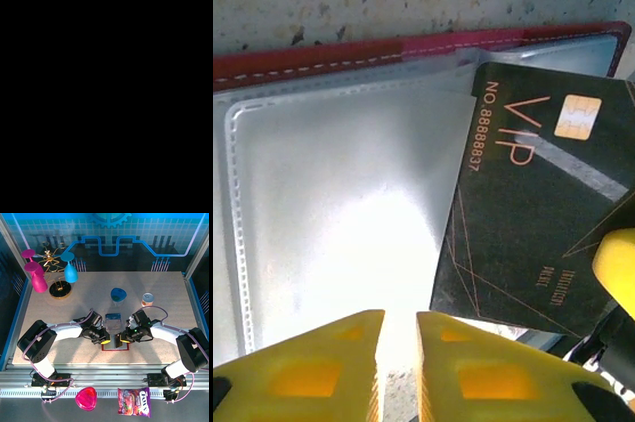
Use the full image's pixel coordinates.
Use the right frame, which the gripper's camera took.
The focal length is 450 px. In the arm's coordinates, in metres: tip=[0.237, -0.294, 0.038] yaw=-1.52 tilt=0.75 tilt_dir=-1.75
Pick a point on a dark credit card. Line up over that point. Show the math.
Dark credit card: at (554, 206)
Spot straight below the gripper: (343, 277)
Gap right in the image ≈ 0.053 m
Gap up in the image ≈ 0.005 m
Image right, in the arm's axes = (cos(yaw), sin(yaw)) = (cos(-1.52), sin(-1.52)) = (0.051, -0.999)
Image up, in the arm's axes = (-sin(yaw), cos(yaw)) = (0.999, 0.051)
Move = gap right × image right + gap up × image up = 0.053 × (0.051, -0.999) + 0.005 × (0.999, 0.051) = (0.008, -0.053) m
Target = tip + move = (0.237, -0.294) + (0.008, -0.053) = (0.245, -0.347) m
Length of the move = √(0.008² + (-0.053)²) = 0.054 m
Lined up before moving (within 0.02 m)? 0.054 ≥ 0.02, so no
